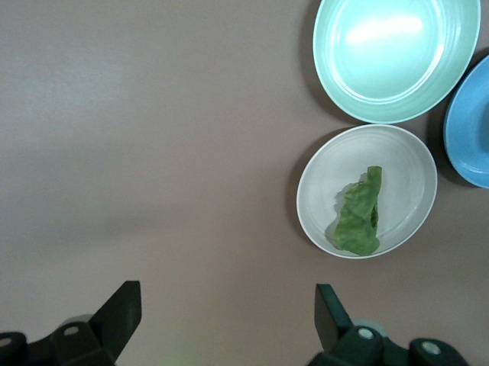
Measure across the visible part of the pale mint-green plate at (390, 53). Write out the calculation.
True size ≈ 18.9 cm
Edge pixels: (314, 62), (469, 62)
Size in pixels = 469 − 314 = 155 px
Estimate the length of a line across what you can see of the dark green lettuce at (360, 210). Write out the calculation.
True size ≈ 4.8 cm
Edge pixels: (340, 210), (377, 211)
Size in pixels = √((377 − 340)² + (211 − 210)²) = 37 px
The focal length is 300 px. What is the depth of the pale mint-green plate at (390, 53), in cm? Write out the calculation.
Distance from the camera = focal length × true size ÷ size in pixels = 300 × 18.9 ÷ 155 = 36.6 cm
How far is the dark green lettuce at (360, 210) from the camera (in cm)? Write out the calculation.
Distance from the camera = focal length × true size ÷ size in pixels = 300 × 4.8 ÷ 37 = 38.9 cm
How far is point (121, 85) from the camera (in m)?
0.36
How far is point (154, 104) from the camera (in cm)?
37.5
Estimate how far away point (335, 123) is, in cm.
39.8
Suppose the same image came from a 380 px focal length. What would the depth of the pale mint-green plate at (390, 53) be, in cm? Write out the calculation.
Distance from the camera = focal length × true size ÷ size in pixels = 380 × 18.9 ÷ 155 = 46.3 cm
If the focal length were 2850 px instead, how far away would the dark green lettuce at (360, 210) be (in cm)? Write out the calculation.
Distance from the camera = focal length × true size ÷ size in pixels = 2850 × 4.8 ÷ 37 = 369.7 cm
